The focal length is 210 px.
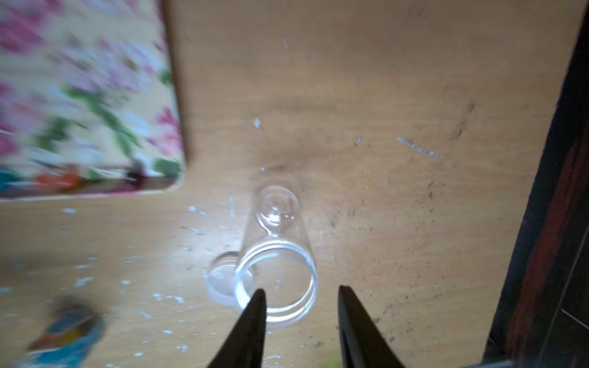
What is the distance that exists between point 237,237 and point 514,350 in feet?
1.64

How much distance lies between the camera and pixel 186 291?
0.821 feet

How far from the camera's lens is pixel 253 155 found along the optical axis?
218 millimetres

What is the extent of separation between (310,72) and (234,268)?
0.22 meters

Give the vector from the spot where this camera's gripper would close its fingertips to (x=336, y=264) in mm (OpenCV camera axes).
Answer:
(48, 49, 172)

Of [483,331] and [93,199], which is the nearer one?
[93,199]

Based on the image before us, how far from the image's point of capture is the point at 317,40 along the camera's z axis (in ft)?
0.65

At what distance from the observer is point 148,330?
0.846 feet

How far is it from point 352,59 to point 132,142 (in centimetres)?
22.7

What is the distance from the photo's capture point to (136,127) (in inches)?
7.66

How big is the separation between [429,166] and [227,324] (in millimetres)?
316

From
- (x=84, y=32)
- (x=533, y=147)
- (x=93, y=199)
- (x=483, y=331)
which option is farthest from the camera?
(x=483, y=331)

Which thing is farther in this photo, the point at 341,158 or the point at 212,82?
the point at 341,158

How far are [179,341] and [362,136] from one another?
33.2 cm

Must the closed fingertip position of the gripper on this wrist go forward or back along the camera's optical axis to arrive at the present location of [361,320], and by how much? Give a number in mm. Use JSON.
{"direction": "back", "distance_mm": 21}

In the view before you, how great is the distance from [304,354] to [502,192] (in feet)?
1.13

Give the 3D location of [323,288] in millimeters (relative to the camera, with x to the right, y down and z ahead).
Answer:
(34, 131, 274)

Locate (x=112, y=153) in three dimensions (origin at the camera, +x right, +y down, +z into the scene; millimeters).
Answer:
(-179, -26, 198)

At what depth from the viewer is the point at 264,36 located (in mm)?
191

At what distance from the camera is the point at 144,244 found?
22.8cm

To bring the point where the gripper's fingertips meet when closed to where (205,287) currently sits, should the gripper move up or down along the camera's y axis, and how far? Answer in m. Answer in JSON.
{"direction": "down", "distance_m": 0.070}

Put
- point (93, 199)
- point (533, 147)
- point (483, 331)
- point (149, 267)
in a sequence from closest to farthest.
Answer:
point (93, 199) → point (149, 267) → point (533, 147) → point (483, 331)

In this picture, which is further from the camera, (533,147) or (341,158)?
(533,147)

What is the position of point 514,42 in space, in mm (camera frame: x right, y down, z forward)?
(233, -141, 221)

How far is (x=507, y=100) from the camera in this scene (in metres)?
0.24

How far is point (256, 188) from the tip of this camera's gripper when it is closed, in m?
0.15

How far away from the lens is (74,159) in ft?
0.64
